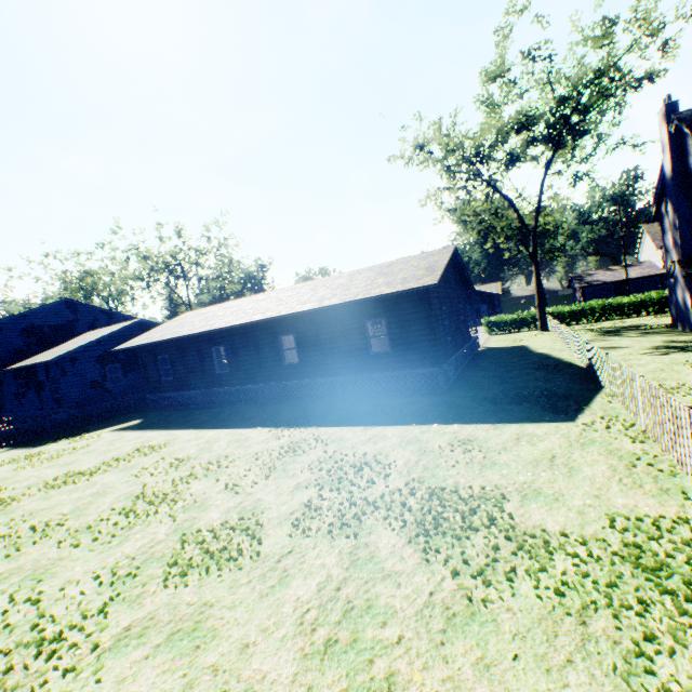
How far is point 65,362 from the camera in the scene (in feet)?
76.4

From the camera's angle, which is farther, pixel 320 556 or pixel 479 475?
pixel 479 475

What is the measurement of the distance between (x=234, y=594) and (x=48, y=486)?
1022cm

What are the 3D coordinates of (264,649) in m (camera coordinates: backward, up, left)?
(-3.93, -3.44, 0.93)

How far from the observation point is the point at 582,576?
4.15 m

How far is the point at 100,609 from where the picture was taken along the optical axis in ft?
16.2

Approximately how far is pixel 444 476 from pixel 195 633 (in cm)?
502

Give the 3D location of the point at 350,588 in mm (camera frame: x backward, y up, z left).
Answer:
(-4613, -3237, -65)

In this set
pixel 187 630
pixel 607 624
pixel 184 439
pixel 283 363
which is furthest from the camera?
pixel 283 363

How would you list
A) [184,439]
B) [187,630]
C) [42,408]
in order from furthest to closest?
[42,408] > [184,439] > [187,630]

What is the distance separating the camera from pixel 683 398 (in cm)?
938

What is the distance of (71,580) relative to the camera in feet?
19.2

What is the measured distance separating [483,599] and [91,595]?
580 centimetres

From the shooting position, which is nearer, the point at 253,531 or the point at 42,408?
the point at 253,531

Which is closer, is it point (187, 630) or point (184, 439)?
point (187, 630)

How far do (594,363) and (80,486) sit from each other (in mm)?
17648

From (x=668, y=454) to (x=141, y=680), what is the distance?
8853mm

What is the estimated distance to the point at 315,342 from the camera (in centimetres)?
1725

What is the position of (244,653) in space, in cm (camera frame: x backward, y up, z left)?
(-391, -348, 114)

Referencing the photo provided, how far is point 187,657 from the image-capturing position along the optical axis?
3.98 meters

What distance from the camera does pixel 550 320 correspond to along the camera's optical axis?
2906 centimetres

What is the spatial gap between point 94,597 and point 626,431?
10779mm

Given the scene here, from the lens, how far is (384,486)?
24.0 ft
